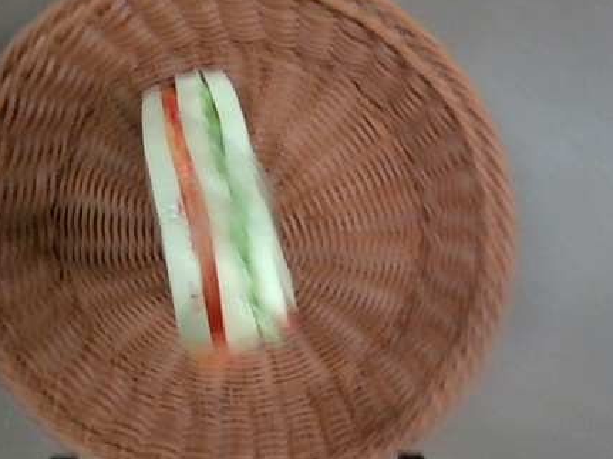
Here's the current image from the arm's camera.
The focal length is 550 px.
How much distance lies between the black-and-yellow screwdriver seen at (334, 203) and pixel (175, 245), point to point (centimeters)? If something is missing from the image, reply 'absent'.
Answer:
absent
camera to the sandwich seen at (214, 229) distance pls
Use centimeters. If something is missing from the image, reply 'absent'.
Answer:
22.6
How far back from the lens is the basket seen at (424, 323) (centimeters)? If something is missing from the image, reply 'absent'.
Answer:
31.2
